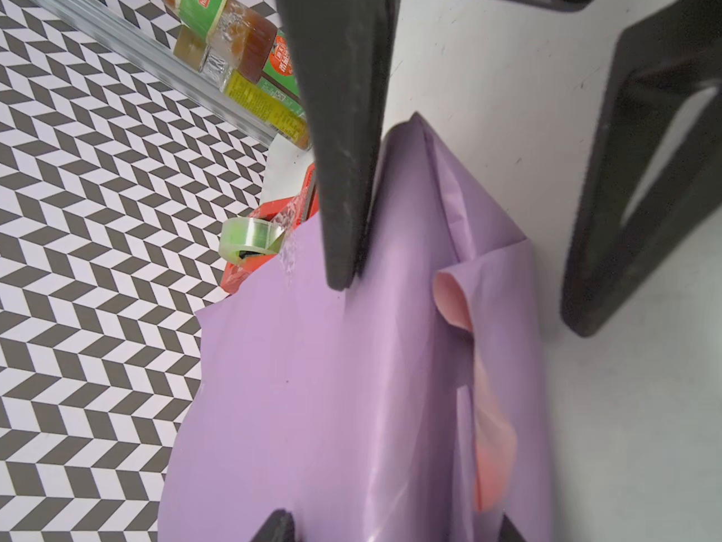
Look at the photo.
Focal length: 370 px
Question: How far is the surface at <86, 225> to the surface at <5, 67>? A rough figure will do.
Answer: Straight line: 225mm.

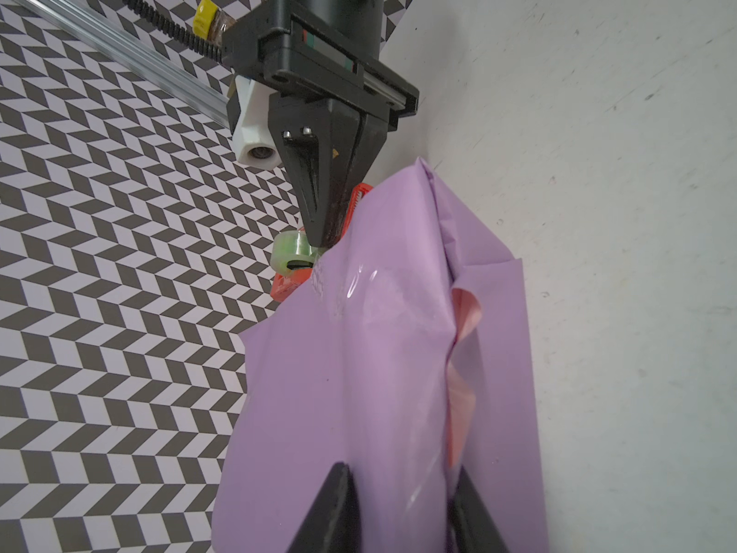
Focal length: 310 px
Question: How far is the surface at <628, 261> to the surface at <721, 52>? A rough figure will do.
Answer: Straight line: 79mm.

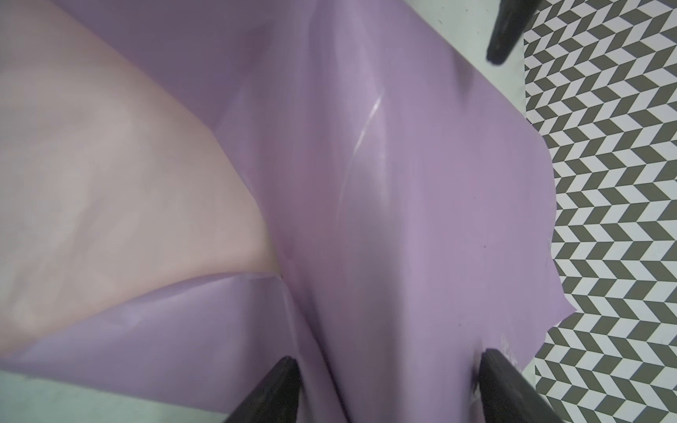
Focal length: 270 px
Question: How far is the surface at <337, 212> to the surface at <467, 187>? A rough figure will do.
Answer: Straight line: 56mm.

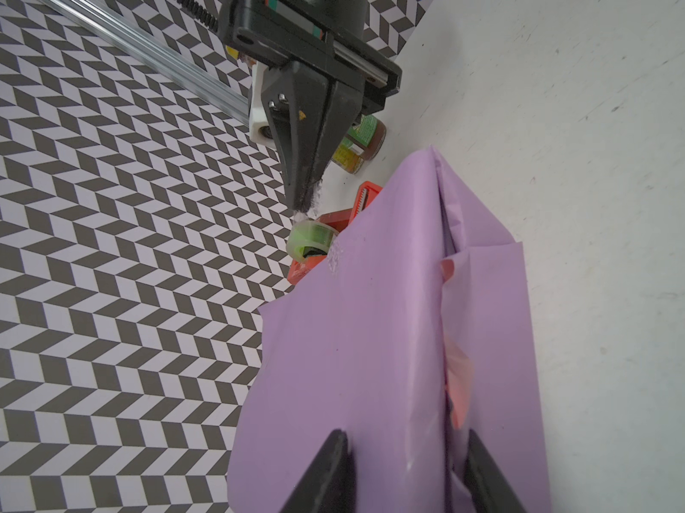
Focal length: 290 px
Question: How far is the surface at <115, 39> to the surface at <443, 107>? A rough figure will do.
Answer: Straight line: 683mm.

